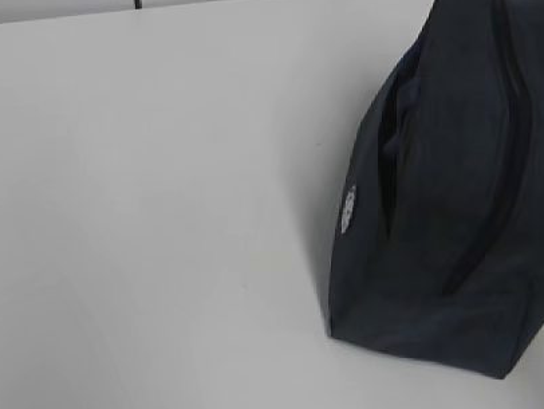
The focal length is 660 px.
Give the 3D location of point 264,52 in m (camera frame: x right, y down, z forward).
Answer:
(-0.006, -0.131, 0.571)

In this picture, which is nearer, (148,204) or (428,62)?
(428,62)

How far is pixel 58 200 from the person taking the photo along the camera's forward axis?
499 mm

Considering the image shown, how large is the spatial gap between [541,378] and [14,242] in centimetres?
38.0

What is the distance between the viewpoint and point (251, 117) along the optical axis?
1.769 ft

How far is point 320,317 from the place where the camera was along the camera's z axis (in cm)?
46.0

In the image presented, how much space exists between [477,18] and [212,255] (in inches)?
9.48

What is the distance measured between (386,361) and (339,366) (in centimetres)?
3.3

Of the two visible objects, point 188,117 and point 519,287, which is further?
point 188,117

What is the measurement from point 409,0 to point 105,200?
0.332 m

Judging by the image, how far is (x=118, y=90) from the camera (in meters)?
0.546

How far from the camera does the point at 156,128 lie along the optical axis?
53.0cm

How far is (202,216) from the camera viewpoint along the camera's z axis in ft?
1.624

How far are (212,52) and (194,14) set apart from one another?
0.047 metres

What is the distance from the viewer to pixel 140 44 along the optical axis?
0.571 metres

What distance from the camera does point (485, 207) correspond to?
13.40 inches

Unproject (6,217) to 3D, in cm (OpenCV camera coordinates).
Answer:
(-19.2, 1.0, 49.3)

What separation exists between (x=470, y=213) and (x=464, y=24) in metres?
0.114

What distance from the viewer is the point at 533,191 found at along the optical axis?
333mm

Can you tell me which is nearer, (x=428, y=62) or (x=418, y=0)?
(x=428, y=62)

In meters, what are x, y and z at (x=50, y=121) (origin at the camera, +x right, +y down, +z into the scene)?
(-0.173, -0.065, 0.532)
